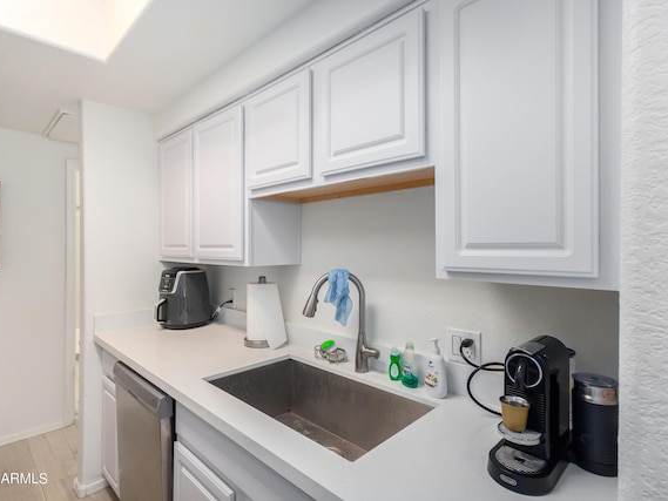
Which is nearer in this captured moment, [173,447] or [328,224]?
[173,447]

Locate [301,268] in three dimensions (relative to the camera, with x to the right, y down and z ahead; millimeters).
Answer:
(-164, 89, 1875)

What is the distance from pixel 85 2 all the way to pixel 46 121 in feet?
3.77

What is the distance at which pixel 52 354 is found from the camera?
2796mm

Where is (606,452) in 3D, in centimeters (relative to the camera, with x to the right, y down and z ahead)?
(59, 44, 80)

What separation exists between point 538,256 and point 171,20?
1.48 m

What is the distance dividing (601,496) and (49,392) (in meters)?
3.38

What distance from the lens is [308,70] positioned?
1.35 meters

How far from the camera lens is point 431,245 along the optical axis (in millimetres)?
1327

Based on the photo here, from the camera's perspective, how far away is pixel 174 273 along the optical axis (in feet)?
7.18

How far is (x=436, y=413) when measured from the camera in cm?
110

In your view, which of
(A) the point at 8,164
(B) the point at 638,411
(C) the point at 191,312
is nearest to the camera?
(B) the point at 638,411

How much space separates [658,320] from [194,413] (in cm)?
128

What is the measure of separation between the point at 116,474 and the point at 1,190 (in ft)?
6.71

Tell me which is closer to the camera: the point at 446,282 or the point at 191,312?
the point at 446,282

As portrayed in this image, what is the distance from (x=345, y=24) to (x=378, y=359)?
1.19 meters

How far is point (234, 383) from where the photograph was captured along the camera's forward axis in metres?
1.49

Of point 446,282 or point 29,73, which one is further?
point 29,73

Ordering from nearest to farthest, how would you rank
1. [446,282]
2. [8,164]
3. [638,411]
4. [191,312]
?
[638,411], [446,282], [191,312], [8,164]

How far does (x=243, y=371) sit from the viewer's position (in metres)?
1.52

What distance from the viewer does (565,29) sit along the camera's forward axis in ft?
2.52

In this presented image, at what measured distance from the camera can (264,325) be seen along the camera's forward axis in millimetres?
1776

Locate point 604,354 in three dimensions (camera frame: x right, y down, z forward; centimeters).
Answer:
(71, 27, 96)
